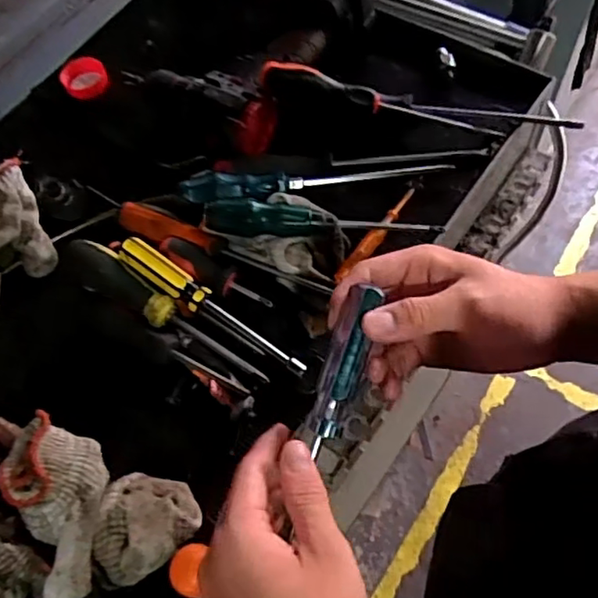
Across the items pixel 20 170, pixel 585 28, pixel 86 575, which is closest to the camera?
pixel 86 575

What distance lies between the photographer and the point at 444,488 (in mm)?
1369

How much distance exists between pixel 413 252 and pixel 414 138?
23.1cm

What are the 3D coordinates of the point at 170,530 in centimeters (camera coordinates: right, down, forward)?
(-8.5, 15.4, 40.9)

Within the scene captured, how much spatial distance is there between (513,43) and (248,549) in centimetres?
58.5

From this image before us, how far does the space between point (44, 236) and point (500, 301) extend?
1.370 ft

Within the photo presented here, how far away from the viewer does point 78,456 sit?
415mm

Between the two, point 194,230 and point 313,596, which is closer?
point 313,596

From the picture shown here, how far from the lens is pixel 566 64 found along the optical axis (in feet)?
3.613

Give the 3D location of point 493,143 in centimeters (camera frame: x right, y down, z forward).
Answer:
(17.8, -14.2, 56.0)

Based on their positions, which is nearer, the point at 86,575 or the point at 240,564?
the point at 240,564

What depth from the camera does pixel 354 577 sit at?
0.281 metres

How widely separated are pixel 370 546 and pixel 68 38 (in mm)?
1850

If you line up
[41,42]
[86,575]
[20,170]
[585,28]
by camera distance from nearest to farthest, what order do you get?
[86,575] → [20,170] → [585,28] → [41,42]

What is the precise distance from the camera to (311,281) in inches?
20.16

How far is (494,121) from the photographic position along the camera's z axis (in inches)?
22.30

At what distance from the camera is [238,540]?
0.287 metres

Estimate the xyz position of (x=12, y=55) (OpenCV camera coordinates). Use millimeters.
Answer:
(-925, -789, 1996)

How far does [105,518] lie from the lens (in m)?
0.420

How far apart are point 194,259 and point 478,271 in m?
0.247

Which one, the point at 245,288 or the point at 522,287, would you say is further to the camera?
the point at 245,288

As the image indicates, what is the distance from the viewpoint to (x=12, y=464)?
407 mm

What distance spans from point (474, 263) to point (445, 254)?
1.8cm
